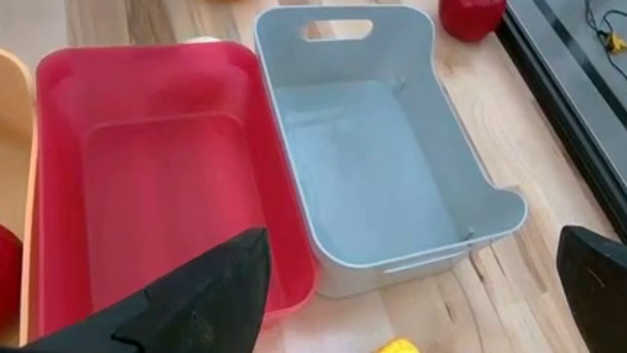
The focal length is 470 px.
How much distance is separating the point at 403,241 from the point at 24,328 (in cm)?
22.4

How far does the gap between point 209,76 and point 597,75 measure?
196.5 cm

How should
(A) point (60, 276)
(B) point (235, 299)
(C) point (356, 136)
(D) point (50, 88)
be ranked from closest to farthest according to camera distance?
(B) point (235, 299)
(A) point (60, 276)
(D) point (50, 88)
(C) point (356, 136)

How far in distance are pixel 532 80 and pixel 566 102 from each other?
1.56 inches

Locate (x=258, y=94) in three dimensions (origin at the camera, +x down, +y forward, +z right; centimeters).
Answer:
(-5.4, 31.7, -3.5)

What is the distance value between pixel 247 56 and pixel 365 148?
11.6 cm

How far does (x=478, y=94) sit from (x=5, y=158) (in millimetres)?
372

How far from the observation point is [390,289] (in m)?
0.321

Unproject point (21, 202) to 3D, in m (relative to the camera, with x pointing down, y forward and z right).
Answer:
(0.015, 0.309, -0.175)

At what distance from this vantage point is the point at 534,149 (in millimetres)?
410

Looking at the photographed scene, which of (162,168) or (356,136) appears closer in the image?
(162,168)

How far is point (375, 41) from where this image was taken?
370 millimetres

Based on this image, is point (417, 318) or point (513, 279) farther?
point (513, 279)

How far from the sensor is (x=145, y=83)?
327 millimetres

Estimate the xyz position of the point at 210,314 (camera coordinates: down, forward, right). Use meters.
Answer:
(0.021, 0.076, -0.016)

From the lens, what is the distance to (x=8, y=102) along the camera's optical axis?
0.296 meters

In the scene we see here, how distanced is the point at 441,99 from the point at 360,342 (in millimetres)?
182

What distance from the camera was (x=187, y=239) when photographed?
317mm

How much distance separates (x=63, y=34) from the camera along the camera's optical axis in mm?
386

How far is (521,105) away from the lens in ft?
1.430

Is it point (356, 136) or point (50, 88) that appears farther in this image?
point (356, 136)

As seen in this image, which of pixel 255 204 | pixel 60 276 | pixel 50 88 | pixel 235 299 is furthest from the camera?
pixel 255 204

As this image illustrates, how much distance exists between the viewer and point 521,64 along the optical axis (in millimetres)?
457
